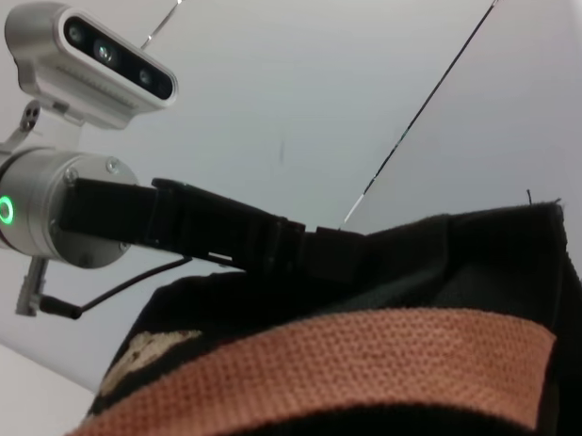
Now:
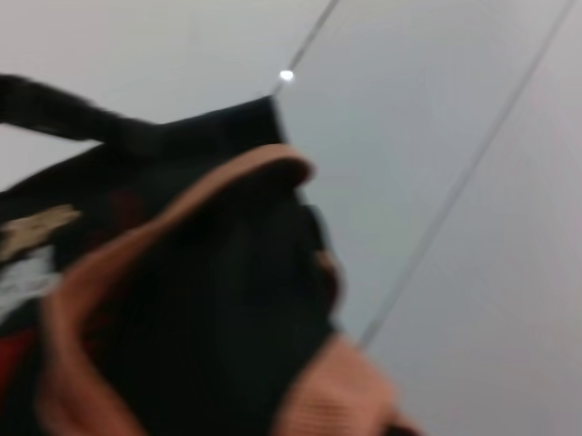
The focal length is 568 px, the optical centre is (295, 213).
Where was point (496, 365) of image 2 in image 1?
out of view
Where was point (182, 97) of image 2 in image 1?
[269, 202]
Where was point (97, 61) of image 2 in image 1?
[192, 169]
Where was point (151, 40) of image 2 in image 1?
[243, 150]
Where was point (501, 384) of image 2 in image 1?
out of view
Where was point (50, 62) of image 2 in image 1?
[149, 170]
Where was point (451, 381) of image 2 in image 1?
out of view
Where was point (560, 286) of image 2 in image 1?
out of view
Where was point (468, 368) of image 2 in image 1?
out of view
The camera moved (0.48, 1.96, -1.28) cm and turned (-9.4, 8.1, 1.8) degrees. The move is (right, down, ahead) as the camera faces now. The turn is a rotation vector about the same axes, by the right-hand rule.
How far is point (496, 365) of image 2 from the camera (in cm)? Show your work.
Match in image 1: out of view, so can't triangulate
Depth by eye ≈ 55.0 cm
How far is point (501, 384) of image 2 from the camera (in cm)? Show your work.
Match in image 1: out of view, so can't triangulate
Depth by eye ≈ 54.0 cm
